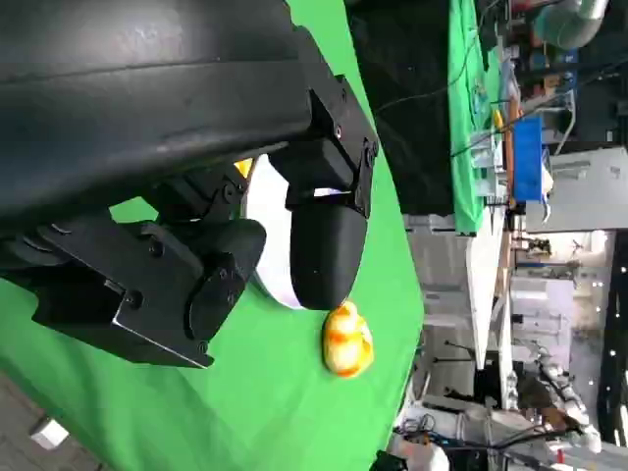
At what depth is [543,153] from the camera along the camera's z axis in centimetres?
112.2

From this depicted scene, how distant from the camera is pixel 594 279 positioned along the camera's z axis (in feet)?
12.404

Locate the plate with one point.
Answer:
[270, 235]

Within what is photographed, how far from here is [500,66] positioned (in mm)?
1585

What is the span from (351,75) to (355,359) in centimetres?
44.0

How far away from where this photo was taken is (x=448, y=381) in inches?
115.78

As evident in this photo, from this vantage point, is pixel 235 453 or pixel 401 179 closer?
pixel 235 453

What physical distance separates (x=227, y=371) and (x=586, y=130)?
99.60 inches

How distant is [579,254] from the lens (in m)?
3.842

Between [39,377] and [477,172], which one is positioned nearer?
[39,377]

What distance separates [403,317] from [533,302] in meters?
3.593

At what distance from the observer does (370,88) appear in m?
1.038

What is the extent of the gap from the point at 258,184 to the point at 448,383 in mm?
2978

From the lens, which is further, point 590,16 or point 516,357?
point 516,357

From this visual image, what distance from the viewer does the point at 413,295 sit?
35.02 inches

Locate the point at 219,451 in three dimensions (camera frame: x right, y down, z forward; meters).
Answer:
(-0.092, 0.199, 0.353)

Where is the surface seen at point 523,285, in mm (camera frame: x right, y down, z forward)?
(2067, 489, 3891)

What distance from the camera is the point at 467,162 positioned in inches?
42.00
